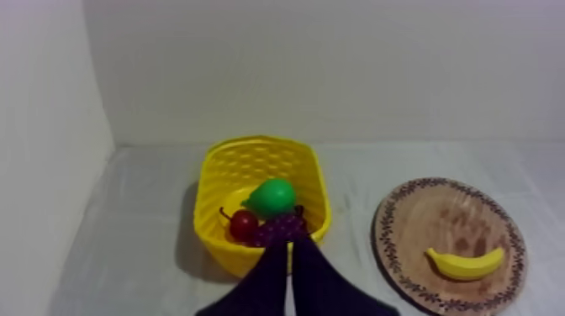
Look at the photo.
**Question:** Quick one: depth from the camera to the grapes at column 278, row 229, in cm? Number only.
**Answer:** 50.5

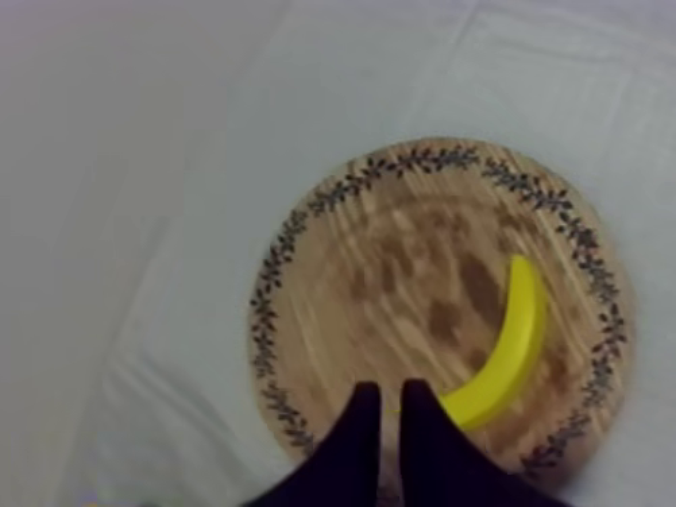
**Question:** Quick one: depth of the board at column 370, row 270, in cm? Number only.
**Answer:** 46.0

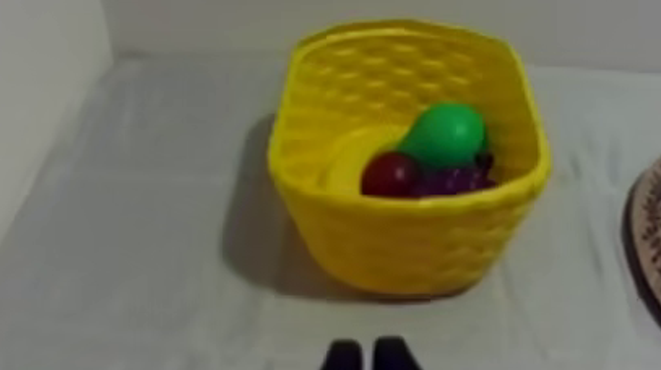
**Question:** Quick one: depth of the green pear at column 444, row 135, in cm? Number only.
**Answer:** 49.4

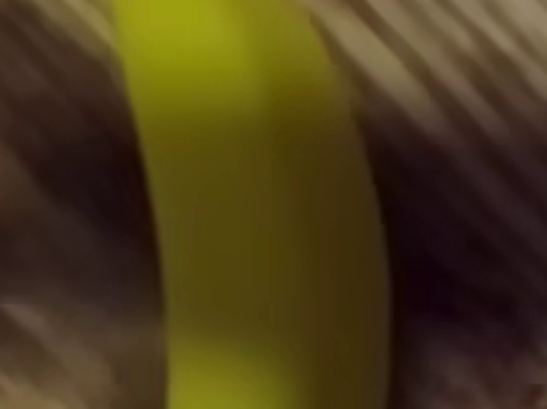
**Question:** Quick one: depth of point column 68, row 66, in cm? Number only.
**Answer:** 17.7

